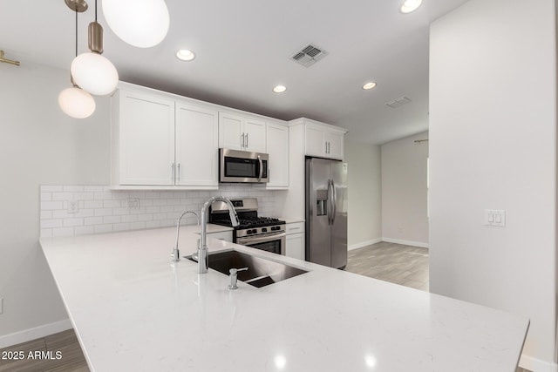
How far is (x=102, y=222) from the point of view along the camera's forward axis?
2.78 m

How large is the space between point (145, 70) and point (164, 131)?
0.62m

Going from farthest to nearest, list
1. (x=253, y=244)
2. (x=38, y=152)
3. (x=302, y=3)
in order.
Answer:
(x=253, y=244)
(x=38, y=152)
(x=302, y=3)

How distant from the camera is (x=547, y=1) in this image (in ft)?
6.10

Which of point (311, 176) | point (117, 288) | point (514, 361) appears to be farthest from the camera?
point (311, 176)

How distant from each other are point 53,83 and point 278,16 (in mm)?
2166

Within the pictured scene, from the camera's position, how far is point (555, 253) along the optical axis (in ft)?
5.97

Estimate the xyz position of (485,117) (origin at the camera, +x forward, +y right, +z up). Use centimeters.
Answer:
(213, 159, 53)

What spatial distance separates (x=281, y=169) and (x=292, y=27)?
2058 millimetres

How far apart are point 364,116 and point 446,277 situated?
122 inches

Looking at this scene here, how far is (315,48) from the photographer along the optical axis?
2.65 meters

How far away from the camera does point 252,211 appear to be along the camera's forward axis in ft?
13.0

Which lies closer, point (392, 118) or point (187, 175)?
point (187, 175)

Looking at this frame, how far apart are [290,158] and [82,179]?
8.54 ft

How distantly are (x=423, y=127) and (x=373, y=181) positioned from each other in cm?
163

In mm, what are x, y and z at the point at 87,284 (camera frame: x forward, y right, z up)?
(1285, -894, -460)

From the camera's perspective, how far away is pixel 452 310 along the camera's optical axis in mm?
1016

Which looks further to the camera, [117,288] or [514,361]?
[117,288]

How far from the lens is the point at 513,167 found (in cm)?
199

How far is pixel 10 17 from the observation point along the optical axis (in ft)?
6.36

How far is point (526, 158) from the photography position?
193cm

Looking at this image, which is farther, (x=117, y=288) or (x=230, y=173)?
(x=230, y=173)

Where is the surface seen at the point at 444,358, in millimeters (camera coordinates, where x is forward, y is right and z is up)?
(723, 434, -453)
